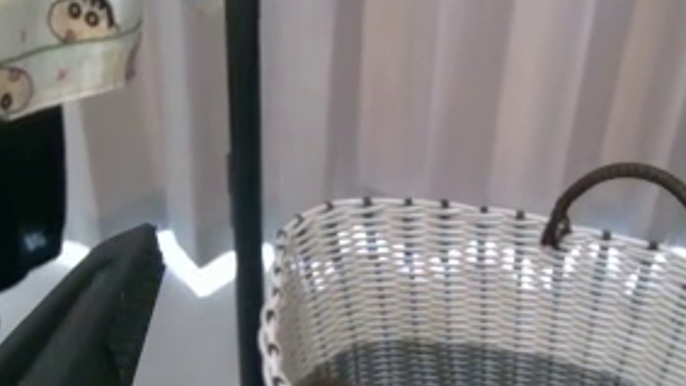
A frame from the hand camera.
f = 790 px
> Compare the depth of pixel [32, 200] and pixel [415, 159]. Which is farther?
Pixel [415, 159].
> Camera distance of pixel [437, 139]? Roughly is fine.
1224 mm.
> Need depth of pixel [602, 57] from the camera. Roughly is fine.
1144 mm.
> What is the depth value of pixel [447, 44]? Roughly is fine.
1145 mm.
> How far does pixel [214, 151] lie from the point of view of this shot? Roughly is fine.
1156 mm.
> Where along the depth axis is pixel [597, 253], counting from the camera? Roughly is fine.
663 mm.
